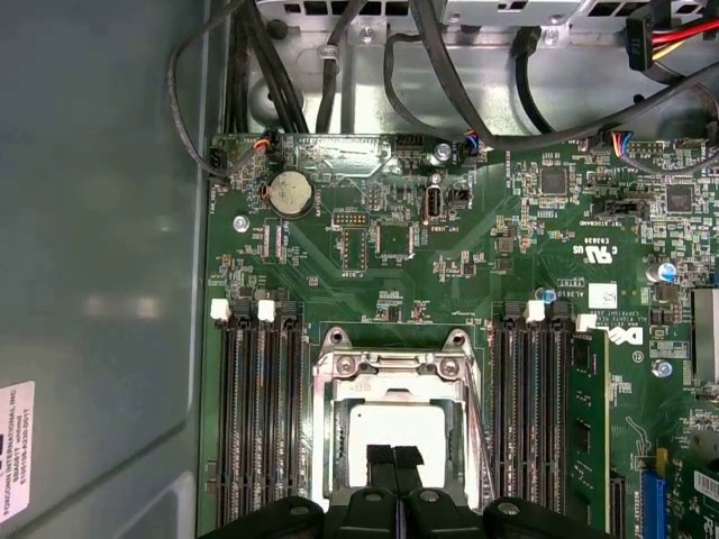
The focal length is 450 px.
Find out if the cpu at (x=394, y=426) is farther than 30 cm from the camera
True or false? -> false
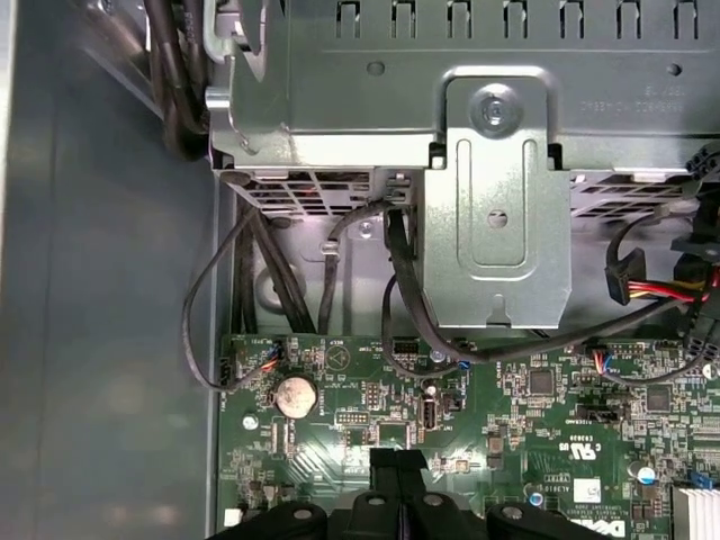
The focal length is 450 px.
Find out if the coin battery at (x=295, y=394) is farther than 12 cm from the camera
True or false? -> true
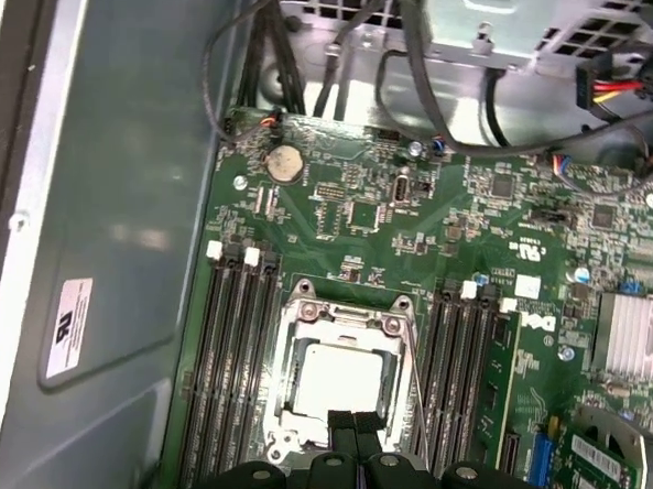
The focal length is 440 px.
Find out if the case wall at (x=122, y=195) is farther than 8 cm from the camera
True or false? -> true
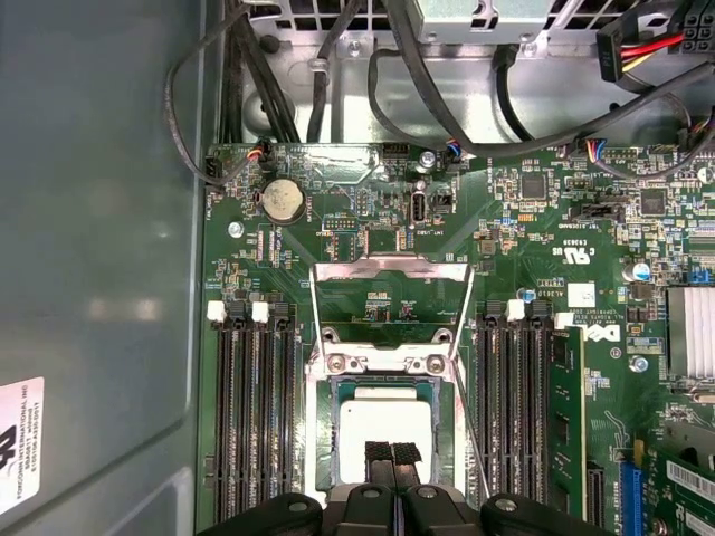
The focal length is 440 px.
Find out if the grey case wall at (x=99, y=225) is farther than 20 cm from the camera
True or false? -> false
